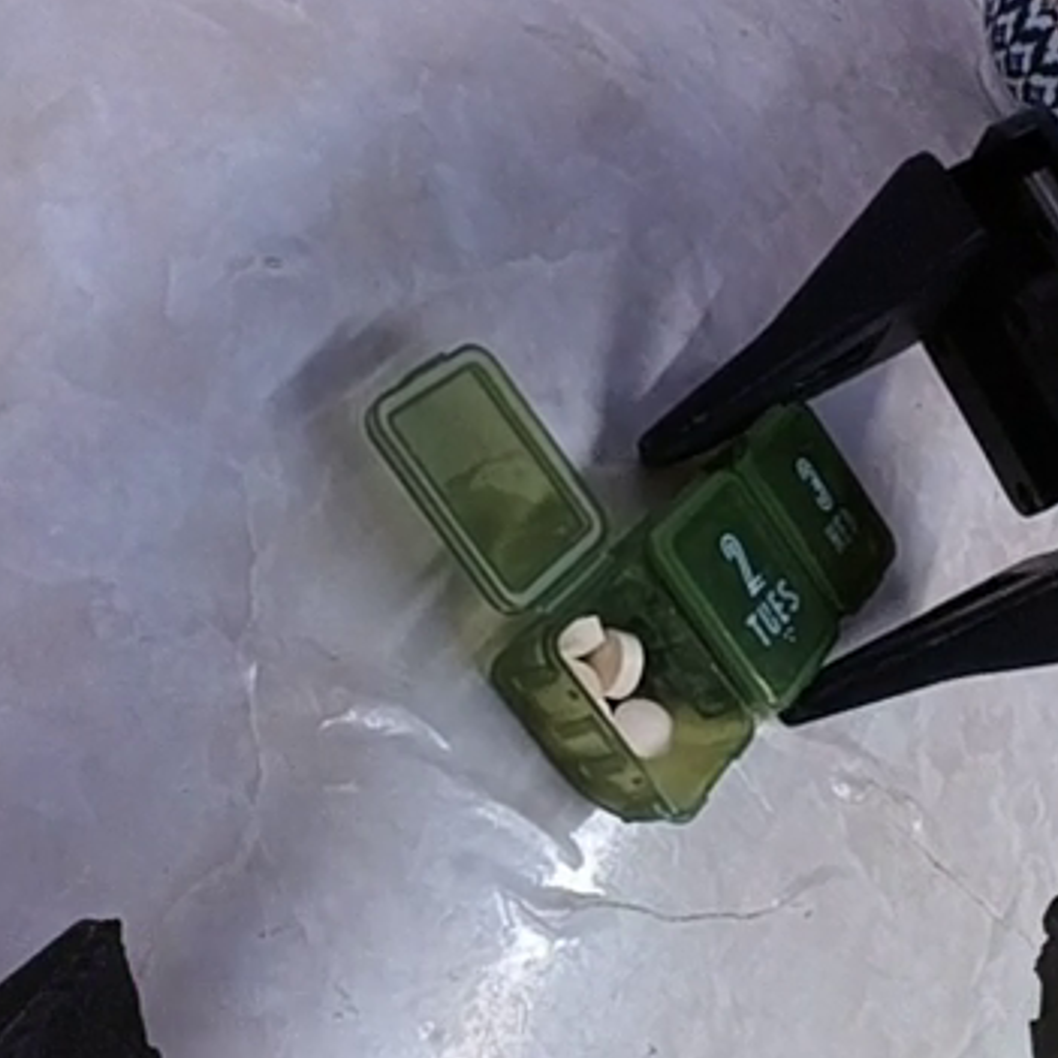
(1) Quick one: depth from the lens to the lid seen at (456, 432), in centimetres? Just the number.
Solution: 16.8
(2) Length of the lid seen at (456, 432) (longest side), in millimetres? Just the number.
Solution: 41
